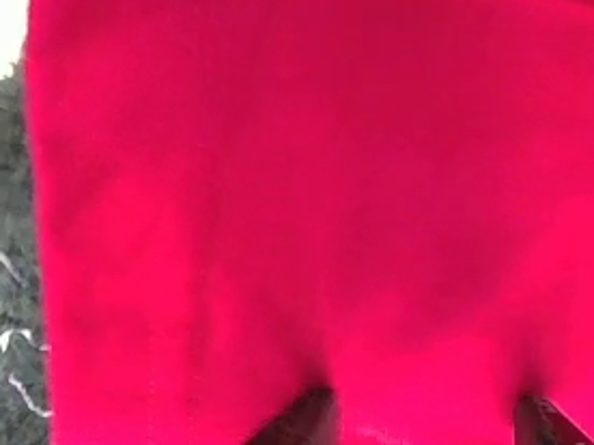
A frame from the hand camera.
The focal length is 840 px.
**Tell me which of the spot at pixel <134, 439> and the spot at pixel <239, 218> sits nearer to the lens.**
spot at pixel <239, 218>

**How far does the camera sit from the spot at pixel <569, 431> (millimetres)?**
117

**In three-dimensional space, how far apart are the spot at pixel <513, 286> and the spot at pixel <543, 209> (millimetres)?**
15

**Range to the spot at pixel <543, 209> (millimetres)?**
120

**What's the depth of the spot at pixel <274, 127> in this frame (millimetres)?**
115

**Give the depth of the spot at pixel <513, 286> relative to the camera. Answer in millimetres.**
128

